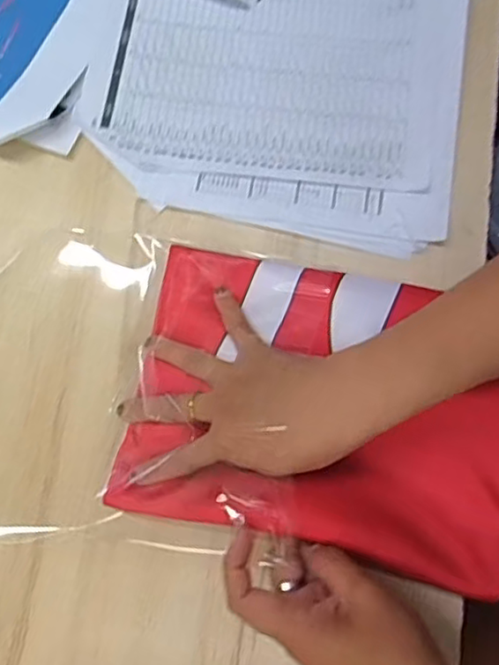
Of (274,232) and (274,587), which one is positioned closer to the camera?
(274,587)

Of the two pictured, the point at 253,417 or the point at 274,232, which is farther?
the point at 274,232

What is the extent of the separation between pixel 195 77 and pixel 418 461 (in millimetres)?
338

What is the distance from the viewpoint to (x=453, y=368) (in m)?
0.36

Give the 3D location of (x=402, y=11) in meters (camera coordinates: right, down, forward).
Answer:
(0.126, -0.265, 0.476)

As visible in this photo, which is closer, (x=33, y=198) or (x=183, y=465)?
(x=183, y=465)

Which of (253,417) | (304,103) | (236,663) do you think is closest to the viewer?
(253,417)

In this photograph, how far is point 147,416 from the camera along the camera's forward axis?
43.6cm

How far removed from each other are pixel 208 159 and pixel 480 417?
27.3cm

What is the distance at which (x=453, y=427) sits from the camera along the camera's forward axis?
0.41 metres

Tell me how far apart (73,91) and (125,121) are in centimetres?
4.9

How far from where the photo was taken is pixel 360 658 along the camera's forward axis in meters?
0.35

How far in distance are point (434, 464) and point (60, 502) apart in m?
0.25

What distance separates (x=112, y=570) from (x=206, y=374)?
0.475 feet

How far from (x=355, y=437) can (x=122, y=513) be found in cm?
17.0

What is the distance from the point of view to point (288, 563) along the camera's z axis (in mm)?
396

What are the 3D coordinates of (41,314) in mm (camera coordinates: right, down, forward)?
(-154, -15, 471)

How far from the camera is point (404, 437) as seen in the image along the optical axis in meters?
0.41

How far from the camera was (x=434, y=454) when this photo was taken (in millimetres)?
405

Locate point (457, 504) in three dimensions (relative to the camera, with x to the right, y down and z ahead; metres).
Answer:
(0.132, 0.107, 0.397)

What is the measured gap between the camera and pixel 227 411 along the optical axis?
15.57 inches

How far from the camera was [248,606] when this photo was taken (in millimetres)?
371

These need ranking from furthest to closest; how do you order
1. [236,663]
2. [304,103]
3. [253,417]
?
1. [304,103]
2. [236,663]
3. [253,417]
